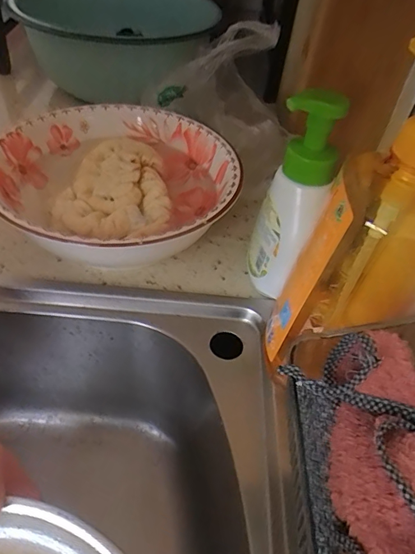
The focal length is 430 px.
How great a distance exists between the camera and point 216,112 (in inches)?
21.59

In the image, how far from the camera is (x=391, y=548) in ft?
0.576

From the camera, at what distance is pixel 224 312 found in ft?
1.392

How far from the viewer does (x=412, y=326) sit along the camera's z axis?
0.236 metres

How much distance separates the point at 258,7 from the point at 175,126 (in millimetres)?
567

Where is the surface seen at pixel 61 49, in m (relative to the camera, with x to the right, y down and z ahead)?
(-0.224, -0.349, 0.661)

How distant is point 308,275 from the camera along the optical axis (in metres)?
0.306

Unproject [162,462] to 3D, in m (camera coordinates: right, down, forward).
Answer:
(-0.051, 0.210, 0.490)

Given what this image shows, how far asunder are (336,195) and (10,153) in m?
0.351

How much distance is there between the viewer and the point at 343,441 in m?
0.216

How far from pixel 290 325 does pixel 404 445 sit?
0.476ft

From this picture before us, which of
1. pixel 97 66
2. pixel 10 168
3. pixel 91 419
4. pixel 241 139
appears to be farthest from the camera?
pixel 97 66

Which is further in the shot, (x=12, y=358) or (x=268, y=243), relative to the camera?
(x=12, y=358)

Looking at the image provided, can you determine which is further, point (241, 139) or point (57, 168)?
point (241, 139)

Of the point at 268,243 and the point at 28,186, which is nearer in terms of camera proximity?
the point at 268,243

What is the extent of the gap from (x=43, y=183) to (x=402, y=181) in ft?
1.234

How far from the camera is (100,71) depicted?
650mm

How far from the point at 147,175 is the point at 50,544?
1.109 ft

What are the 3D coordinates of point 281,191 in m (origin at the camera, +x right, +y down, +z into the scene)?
(0.065, -0.075, 0.379)

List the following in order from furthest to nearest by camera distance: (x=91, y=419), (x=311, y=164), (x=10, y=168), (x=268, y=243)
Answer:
(x=91, y=419), (x=10, y=168), (x=268, y=243), (x=311, y=164)

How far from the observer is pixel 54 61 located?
0.675m

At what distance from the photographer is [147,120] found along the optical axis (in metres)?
0.528

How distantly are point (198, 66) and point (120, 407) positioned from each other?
0.445 metres
